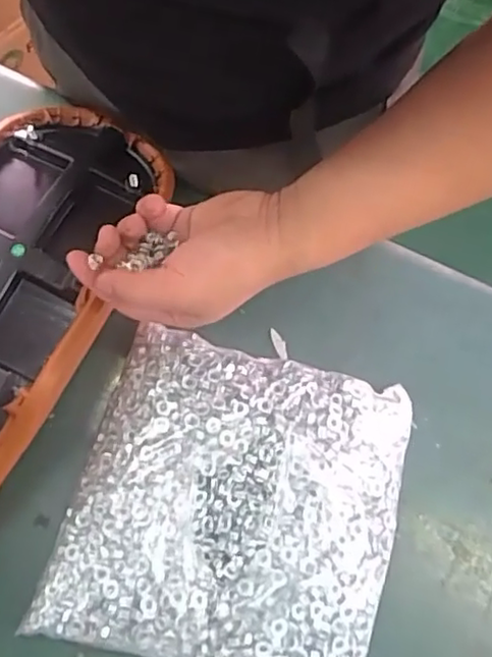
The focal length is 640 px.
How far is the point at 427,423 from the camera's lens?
0.580m

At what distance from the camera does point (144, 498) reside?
486 millimetres

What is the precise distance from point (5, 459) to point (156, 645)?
0.169 metres

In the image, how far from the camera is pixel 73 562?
48.6cm

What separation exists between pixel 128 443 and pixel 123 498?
0.040m

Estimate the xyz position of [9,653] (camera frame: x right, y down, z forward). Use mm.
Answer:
(-178, 242, 500)

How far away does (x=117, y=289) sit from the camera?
16.21 inches

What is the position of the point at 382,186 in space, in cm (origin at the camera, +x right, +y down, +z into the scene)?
(7.8, -8.2, 37.0)

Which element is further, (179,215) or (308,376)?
(308,376)

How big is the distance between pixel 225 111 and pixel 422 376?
306 mm

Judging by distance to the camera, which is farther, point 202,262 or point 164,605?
point 164,605

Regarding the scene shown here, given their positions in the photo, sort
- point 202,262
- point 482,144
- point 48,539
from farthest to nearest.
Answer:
1. point 48,539
2. point 202,262
3. point 482,144

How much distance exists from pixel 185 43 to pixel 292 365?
0.950 feet

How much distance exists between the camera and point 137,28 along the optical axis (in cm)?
33.7

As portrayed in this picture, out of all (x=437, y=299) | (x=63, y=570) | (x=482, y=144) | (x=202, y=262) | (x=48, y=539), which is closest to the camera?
(x=482, y=144)

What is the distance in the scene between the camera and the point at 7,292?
499 mm

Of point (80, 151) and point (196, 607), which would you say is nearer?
point (196, 607)

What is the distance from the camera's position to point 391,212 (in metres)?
0.377

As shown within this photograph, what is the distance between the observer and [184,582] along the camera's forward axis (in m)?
0.477

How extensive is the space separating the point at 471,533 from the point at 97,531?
11.85 inches

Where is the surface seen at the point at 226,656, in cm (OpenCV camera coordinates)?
(-1.5, 22.7, 48.0)

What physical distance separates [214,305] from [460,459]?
0.965ft

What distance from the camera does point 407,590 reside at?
0.544 metres
